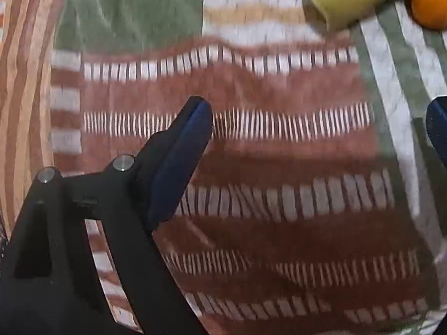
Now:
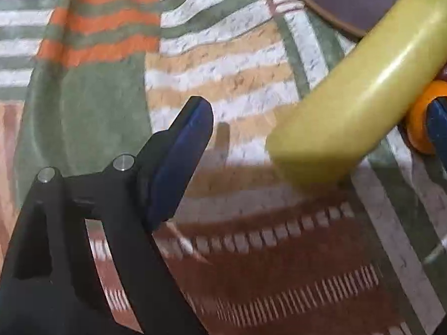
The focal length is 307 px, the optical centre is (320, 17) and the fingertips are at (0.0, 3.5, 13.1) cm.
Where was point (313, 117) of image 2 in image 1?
out of view
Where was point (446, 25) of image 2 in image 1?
out of view
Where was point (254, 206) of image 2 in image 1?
[277, 35]
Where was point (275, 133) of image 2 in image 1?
out of view
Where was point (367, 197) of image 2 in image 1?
[372, 44]
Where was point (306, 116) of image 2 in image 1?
out of view
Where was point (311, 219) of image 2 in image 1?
[321, 56]
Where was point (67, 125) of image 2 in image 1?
out of view
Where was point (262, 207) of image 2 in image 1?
[284, 37]
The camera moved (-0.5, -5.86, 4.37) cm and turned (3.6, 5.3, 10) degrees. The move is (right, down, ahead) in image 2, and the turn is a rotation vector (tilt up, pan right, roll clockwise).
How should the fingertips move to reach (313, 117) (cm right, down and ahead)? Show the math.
In image 1: out of view, so can't triangulate
Depth ≈ 11.1 cm
Right of the camera ≈ -0.3 cm
Down from the camera ≈ 3.8 cm
From the fingertips = (right, down, depth) - fingertips = (-0.3, 3.8, 11.1) - (0.0, 3.5, 13.1) = (-0.3, 0.3, -2.0) cm
Between the fingers? yes
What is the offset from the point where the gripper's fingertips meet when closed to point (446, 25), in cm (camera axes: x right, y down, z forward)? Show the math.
In image 1: out of view, so can't triangulate
Depth ≈ 11.9 cm
Right of the camera ≈ 5.2 cm
Down from the camera ≈ 0.3 cm
From the fingertips = (right, down, depth) - fingertips = (5.2, 0.3, 11.9) - (0.0, 3.5, 13.1) = (5.2, -3.2, -1.2) cm
Between the fingers? no
